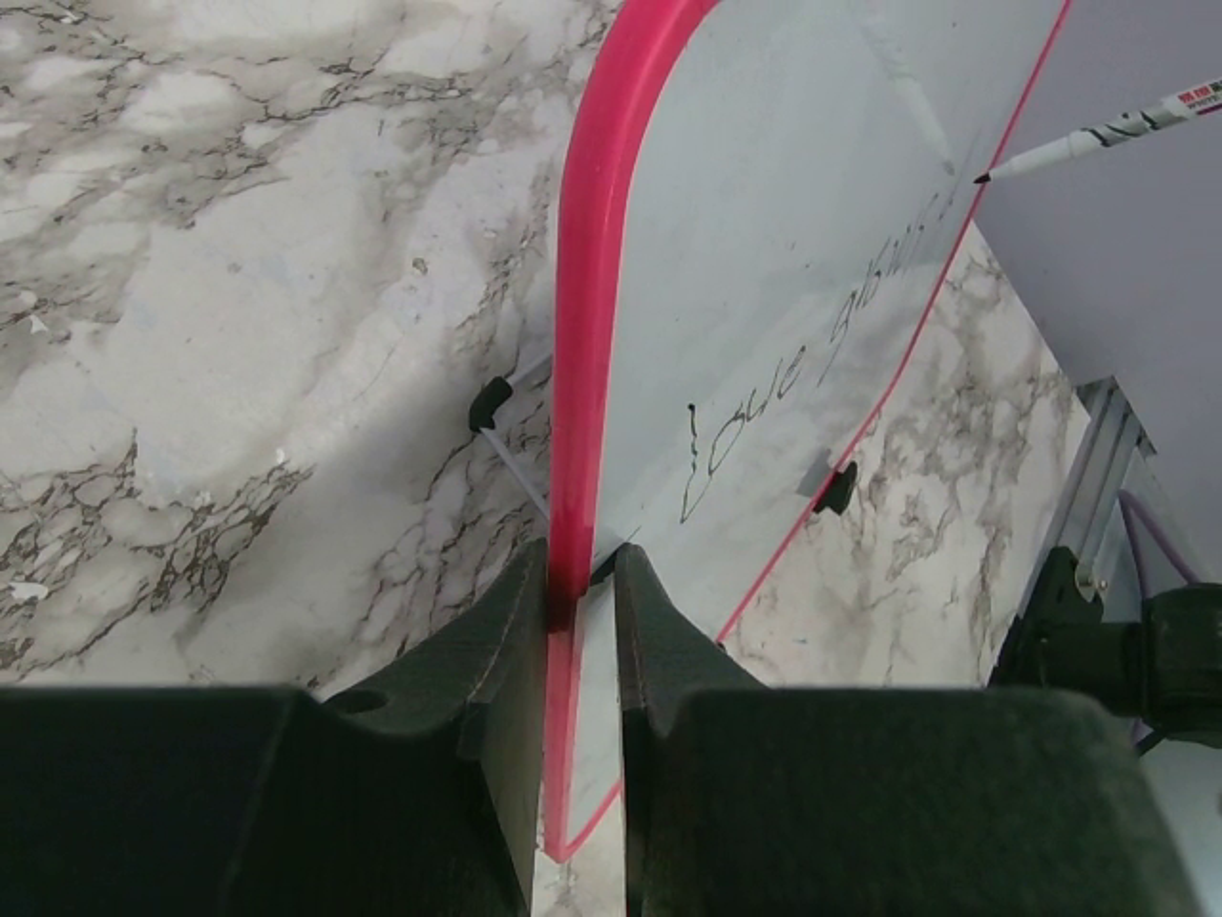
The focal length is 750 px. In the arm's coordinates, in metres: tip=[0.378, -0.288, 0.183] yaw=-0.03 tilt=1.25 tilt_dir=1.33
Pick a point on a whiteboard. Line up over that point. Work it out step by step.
Whiteboard: pixel (757, 256)
Going straight down, the gripper lands at: (363, 631)
Offset right in the image ≈ 0.009 m
Offset up in the image ≈ 0.048 m
Image right, in the arm's axes = (cos(yaw), sin(yaw)) = (cos(-0.03), sin(-0.03)) = (1.000, -0.030)
Image up, in the arm's axes = (-sin(yaw), cos(yaw)) = (0.030, 1.000)
Move = offset right × image right + offset up × image up = 0.009 × (1.000, -0.030) + 0.048 × (0.030, 1.000) = (0.010, 0.048) m
New position = tip + move = (0.378, -0.288) + (0.010, 0.048) = (0.388, -0.240) m
Length of the move = √(0.010² + 0.048²) = 0.049 m
Lined up already (within 0.02 m)? 0.049 ≥ 0.02, so no
